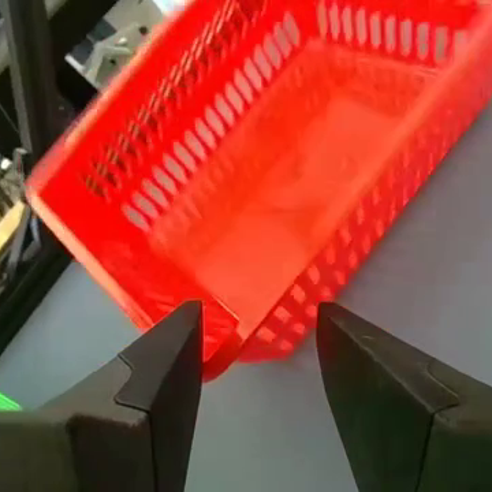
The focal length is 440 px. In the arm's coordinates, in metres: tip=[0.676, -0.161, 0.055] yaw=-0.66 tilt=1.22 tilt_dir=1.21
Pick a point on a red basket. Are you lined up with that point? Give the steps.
Red basket: pixel (222, 190)
Going straight down, the gripper lands at: (351, 397)
Offset right in the picture ≈ -0.034 m
Offset up in the picture ≈ 0.107 m
Picture right, in the arm's axes = (cos(yaw), sin(yaw)) = (cos(-0.66), sin(-0.66)) = (0.790, -0.613)
Picture up, in the arm's axes = (-sin(yaw), cos(yaw)) = (0.613, 0.790)
Move = offset right × picture right + offset up × picture up = -0.034 × (0.790, -0.613) + 0.107 × (0.613, 0.790) = (0.039, 0.105) m
Target = tip + move = (0.676, -0.161) + (0.039, 0.105) = (0.715, -0.056) m
Length of the move = √(0.039² + 0.105²) = 0.112 m
Lined up (within 0.02 m)? 0.112 ≥ 0.02, so no
